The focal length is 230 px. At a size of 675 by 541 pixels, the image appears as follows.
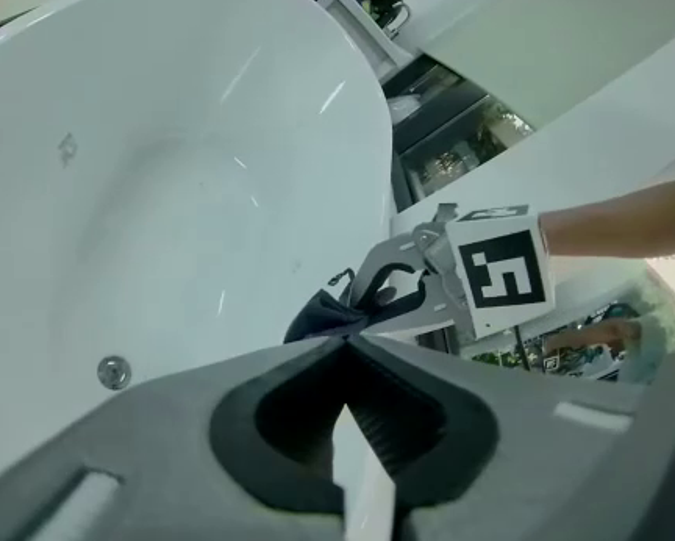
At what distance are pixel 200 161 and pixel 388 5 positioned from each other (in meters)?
1.39

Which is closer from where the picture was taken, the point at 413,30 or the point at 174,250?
the point at 174,250

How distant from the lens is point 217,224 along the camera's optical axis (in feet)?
2.09

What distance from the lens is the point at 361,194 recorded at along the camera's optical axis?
504 millimetres

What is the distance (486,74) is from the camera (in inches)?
24.29

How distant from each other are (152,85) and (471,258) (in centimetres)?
75.1

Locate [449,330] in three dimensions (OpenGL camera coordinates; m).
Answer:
(0.335, -0.191, -0.684)

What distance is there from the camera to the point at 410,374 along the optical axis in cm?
7.8

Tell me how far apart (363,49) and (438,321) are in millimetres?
1149

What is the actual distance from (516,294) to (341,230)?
381 millimetres

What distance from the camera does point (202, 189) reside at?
0.63m

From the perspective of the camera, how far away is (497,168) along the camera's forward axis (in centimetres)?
35.1

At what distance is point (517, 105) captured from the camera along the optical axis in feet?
1.59

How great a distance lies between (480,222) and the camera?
0.14 m

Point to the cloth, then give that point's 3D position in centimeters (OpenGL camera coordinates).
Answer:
(316,318), at (-2.1, -4.7, -23.6)

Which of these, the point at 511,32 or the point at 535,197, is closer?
the point at 535,197

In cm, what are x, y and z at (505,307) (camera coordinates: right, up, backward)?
(11.8, -3.0, -14.9)

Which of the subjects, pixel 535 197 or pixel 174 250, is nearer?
pixel 535 197
